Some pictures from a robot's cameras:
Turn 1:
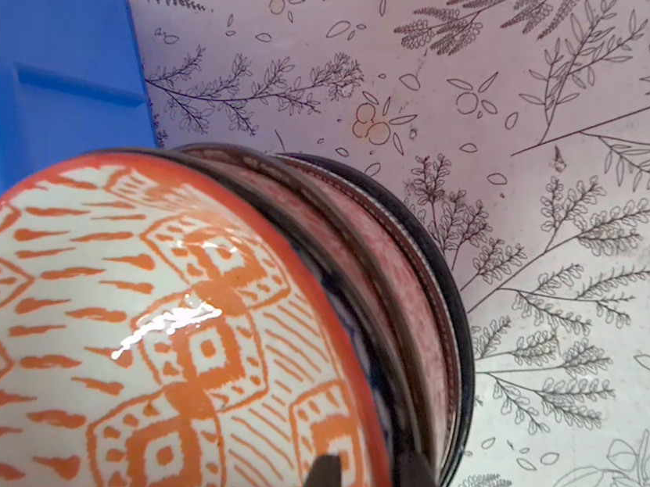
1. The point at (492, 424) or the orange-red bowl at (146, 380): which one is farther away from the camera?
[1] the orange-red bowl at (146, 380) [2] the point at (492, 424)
[2]
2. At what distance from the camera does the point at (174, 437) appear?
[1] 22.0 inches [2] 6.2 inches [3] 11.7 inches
[2]
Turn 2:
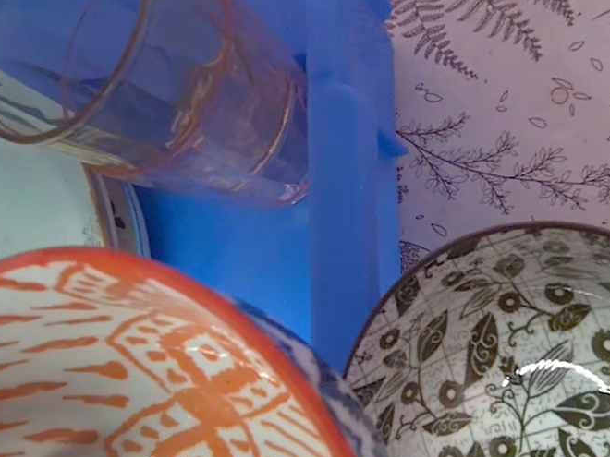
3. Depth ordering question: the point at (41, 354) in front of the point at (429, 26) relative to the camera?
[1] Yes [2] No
[1]
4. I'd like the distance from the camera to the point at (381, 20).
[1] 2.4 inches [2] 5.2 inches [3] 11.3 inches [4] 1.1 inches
[3]
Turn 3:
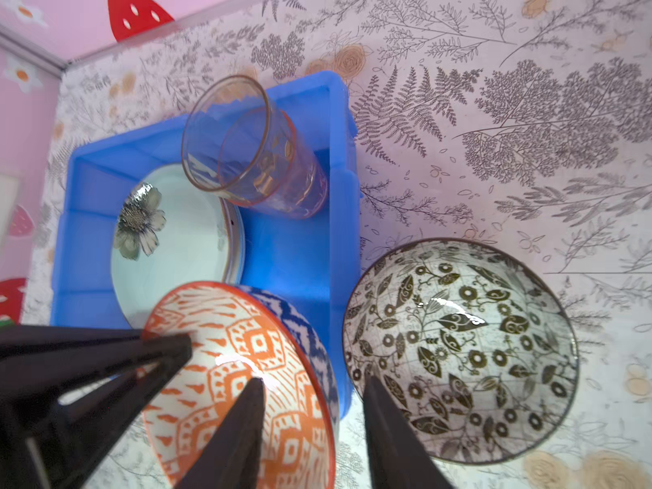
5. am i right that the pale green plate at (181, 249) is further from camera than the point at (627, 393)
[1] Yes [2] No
[1]
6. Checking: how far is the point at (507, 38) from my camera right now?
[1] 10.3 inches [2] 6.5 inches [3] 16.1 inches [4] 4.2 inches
[1]
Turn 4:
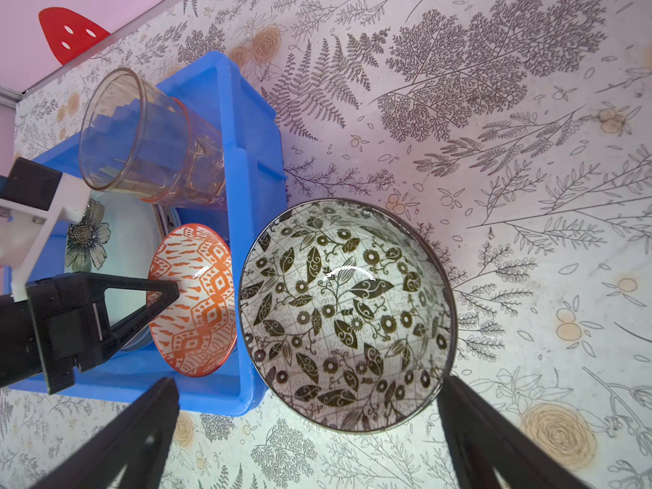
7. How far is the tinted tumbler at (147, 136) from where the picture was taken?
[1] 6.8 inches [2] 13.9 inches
[1]
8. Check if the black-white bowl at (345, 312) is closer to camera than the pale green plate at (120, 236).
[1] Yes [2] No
[1]
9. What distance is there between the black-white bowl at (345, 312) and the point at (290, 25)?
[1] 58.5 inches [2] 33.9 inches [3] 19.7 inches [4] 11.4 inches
[4]
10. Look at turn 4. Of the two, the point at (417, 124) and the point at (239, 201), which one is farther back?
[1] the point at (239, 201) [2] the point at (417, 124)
[2]
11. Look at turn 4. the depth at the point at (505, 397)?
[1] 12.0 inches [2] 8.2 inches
[2]
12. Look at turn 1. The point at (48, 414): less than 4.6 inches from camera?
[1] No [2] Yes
[1]
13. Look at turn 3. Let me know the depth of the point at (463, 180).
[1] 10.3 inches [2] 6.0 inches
[1]
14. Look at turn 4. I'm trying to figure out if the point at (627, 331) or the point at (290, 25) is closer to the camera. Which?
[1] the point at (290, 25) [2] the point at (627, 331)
[2]
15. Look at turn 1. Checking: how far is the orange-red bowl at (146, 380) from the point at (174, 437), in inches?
0.7 inches.
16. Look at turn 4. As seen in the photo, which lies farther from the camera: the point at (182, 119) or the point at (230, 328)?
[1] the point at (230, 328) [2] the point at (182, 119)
[1]
